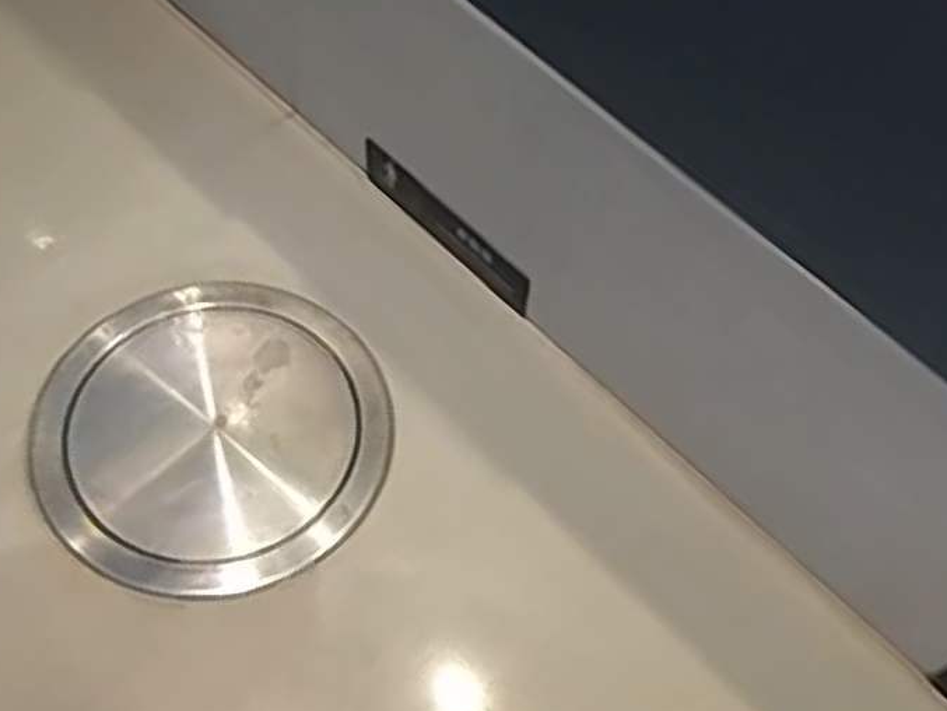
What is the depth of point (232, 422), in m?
0.637
